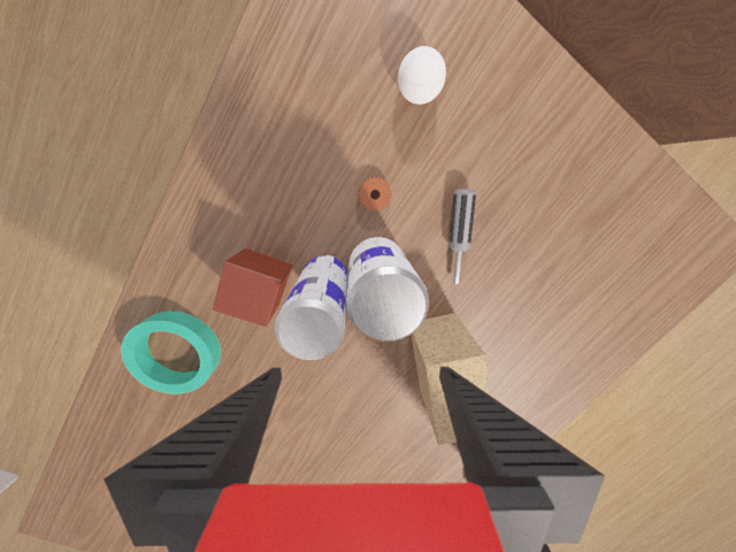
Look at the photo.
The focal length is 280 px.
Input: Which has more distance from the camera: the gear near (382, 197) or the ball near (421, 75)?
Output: The gear.
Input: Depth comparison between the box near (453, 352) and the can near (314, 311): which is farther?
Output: The box.
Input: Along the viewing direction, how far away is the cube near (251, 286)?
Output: 280 millimeters.
